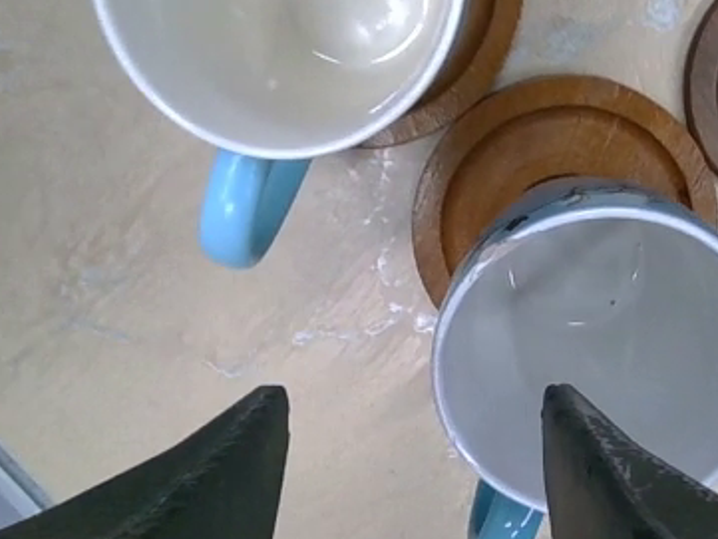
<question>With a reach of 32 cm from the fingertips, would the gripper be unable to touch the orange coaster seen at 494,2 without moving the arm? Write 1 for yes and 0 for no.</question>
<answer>0</answer>
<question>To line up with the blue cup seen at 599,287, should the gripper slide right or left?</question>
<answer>right</answer>
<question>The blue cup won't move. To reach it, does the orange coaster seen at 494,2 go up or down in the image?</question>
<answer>down</answer>
